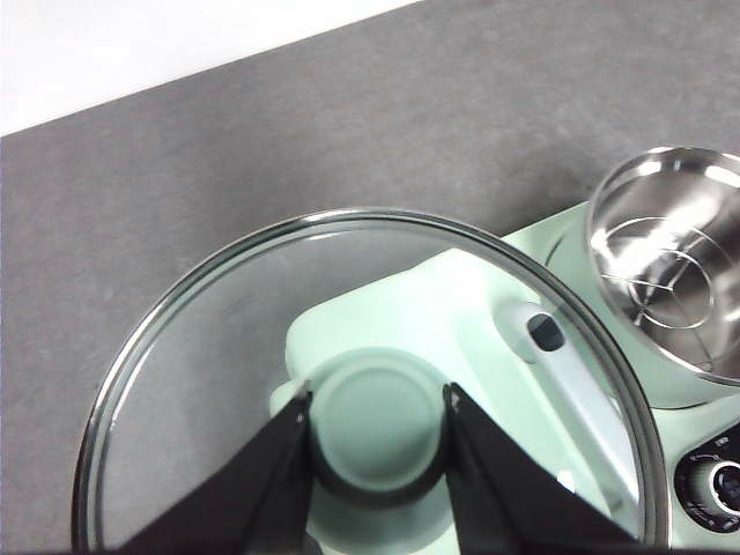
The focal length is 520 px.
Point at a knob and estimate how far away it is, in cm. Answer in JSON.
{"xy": [715, 480], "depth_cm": 32.4}
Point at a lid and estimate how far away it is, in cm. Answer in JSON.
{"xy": [382, 306], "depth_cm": 35.1}
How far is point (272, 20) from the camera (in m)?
0.528
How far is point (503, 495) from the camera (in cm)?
7.7
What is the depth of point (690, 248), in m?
0.384
